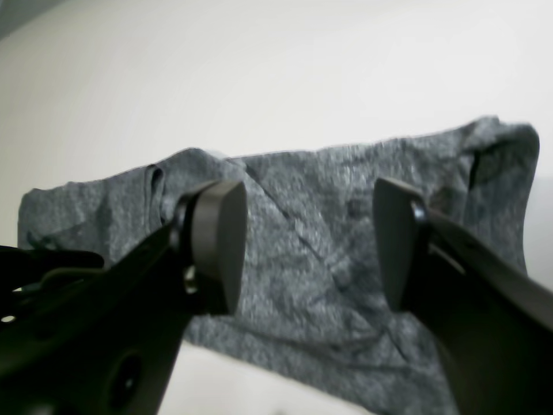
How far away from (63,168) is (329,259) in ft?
1.207

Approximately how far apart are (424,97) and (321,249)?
14.3cm

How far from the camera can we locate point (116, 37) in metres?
0.433

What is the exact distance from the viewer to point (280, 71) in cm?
29.7

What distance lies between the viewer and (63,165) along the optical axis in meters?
0.421

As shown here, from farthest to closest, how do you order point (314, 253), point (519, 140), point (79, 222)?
1. point (79, 222)
2. point (314, 253)
3. point (519, 140)

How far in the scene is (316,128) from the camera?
0.883 feet

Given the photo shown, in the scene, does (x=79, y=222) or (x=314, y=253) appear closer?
(x=314, y=253)

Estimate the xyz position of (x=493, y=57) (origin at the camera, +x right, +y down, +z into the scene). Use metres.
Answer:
(0.162, -0.111, 0.219)

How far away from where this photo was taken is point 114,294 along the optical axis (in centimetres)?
6.6

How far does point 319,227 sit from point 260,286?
65 millimetres

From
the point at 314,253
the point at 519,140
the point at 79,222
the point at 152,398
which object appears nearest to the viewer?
the point at 152,398

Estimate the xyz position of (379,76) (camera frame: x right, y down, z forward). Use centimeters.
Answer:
(8.6, -10.9, 25.5)

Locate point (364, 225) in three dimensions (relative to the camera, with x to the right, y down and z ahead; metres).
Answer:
(0.064, 0.013, 0.223)

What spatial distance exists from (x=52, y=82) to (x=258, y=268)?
44.9 centimetres

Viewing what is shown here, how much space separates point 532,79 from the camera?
20.6cm

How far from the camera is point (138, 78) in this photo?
392 mm

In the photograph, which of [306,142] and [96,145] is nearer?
[306,142]

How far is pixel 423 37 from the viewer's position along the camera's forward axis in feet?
0.803

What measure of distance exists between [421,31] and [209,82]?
8.13 inches

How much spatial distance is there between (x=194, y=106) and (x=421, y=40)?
223 millimetres

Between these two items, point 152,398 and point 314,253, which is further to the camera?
point 314,253

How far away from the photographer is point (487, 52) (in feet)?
0.727
